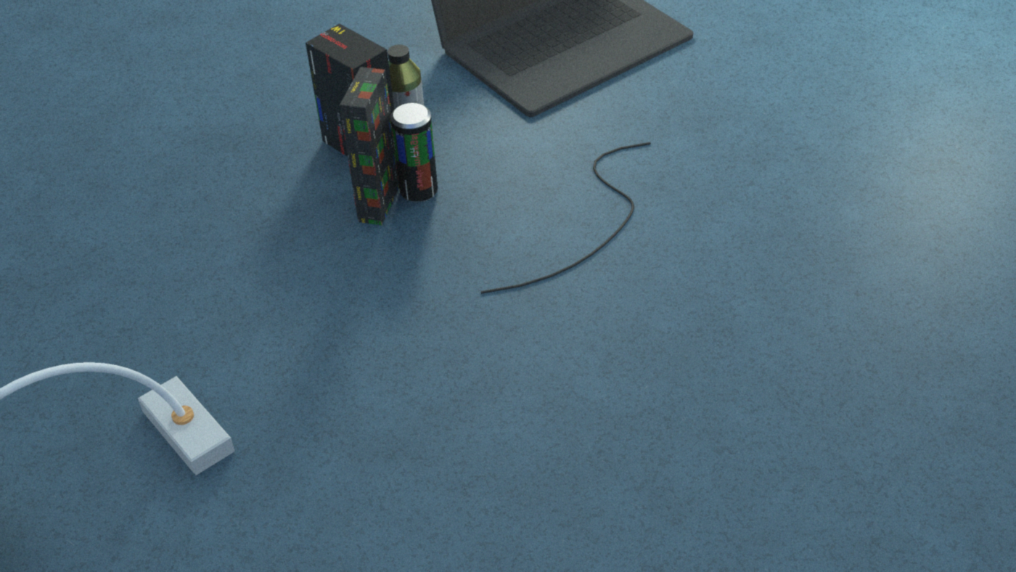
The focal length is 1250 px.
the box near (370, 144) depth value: 1.58 m
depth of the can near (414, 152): 1.64 m
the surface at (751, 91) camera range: 1.86 m
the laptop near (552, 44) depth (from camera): 1.95 m
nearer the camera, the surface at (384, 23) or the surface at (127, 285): The surface at (127, 285)
